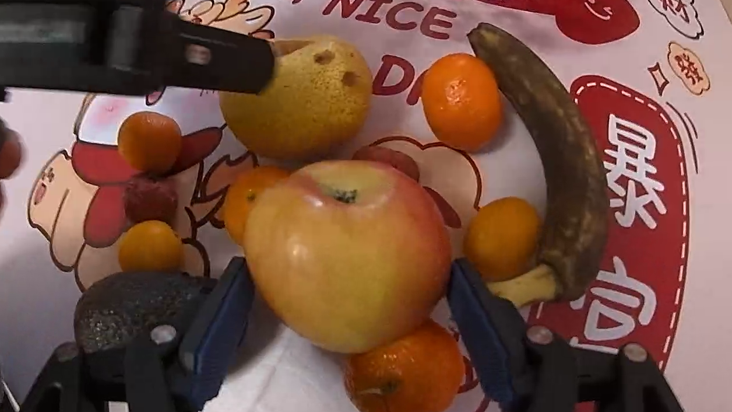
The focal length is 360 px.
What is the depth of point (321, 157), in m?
0.173
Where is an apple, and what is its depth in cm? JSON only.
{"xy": [347, 248], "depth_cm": 9.4}
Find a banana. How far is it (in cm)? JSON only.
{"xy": [574, 235], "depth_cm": 11.3}
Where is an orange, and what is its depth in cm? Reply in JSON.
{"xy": [405, 382], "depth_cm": 10.1}
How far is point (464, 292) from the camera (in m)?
0.097
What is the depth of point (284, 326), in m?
0.150
